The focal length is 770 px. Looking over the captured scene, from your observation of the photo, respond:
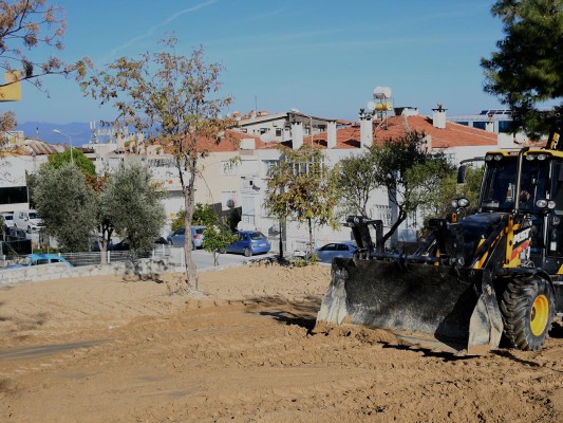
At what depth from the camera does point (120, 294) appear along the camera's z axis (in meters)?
20.6

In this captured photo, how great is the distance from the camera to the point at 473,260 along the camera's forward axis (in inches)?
424

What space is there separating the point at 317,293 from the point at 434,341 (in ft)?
29.2

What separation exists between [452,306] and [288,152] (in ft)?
64.0

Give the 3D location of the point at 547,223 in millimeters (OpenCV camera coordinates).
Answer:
(4085, 186, 11644)

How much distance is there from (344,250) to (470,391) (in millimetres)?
23172

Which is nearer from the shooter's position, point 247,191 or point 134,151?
point 134,151

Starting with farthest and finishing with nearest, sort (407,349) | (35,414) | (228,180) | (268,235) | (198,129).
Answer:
(228,180), (268,235), (198,129), (407,349), (35,414)

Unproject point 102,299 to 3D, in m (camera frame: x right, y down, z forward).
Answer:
(-4.41, 2.18, 19.12)

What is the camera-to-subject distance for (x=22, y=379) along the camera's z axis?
1092 cm

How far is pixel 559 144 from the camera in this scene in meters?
13.7

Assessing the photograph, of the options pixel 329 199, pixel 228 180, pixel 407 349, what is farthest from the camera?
pixel 228 180

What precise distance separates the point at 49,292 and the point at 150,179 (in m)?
11.9

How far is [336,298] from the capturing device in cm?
1217

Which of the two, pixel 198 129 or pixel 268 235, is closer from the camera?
pixel 198 129

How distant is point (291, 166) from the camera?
28.8 m

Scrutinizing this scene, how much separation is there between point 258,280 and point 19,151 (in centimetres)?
812

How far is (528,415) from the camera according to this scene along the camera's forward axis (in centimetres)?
833

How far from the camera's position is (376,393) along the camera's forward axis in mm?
9242

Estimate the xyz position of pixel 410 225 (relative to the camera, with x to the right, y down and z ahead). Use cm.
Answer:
(563, 62, 3334)

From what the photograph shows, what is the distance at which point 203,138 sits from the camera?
68.3 ft

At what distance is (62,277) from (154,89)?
7.94 meters
